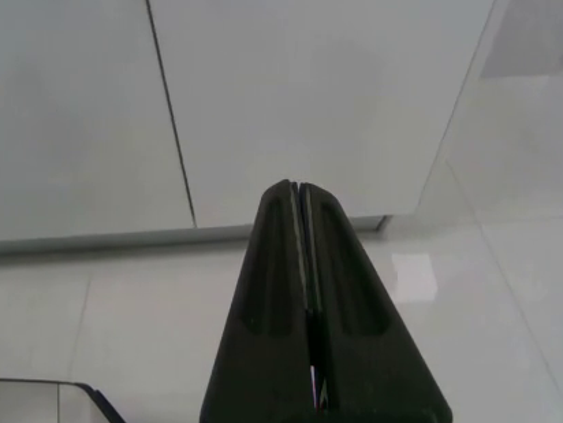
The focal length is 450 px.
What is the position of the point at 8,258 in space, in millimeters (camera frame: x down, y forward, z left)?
(88, 821, 513)

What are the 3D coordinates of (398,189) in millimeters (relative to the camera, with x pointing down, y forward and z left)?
(-34, 712, -184)

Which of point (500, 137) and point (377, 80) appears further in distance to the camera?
point (500, 137)

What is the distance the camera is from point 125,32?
491mm

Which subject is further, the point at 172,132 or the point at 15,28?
the point at 172,132

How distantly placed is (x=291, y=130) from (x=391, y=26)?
7.13 inches

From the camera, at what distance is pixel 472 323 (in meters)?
0.780

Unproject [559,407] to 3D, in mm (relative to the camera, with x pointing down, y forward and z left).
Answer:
(301, 699, -428)

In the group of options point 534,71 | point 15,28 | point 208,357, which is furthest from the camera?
point 534,71

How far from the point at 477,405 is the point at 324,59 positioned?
56.3 cm

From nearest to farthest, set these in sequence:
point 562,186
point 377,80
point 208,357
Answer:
point 377,80 < point 208,357 < point 562,186

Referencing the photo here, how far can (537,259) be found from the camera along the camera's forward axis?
87.4cm

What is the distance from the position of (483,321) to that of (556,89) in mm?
791

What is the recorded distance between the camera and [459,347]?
751 millimetres

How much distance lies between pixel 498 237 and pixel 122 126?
0.736 meters

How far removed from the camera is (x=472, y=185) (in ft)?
3.259

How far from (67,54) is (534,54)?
1.251 metres

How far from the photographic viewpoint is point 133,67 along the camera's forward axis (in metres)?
0.523

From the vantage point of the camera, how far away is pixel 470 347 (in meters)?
0.752

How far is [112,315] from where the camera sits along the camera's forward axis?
2.471 ft

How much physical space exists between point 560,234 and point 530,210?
74 mm

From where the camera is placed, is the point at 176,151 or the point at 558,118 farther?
the point at 558,118

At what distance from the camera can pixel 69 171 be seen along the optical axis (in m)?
0.628
